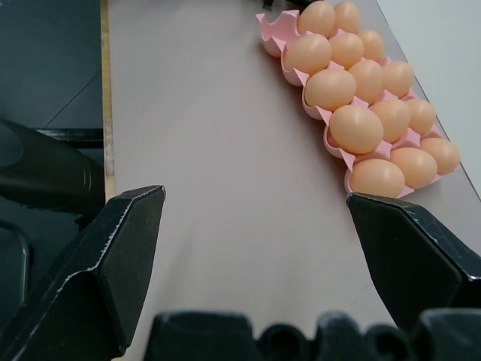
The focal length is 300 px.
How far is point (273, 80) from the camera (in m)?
0.314
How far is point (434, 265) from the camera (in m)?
0.063
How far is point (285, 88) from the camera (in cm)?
31.4
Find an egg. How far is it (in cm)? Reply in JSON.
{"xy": [355, 127], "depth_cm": 24.9}
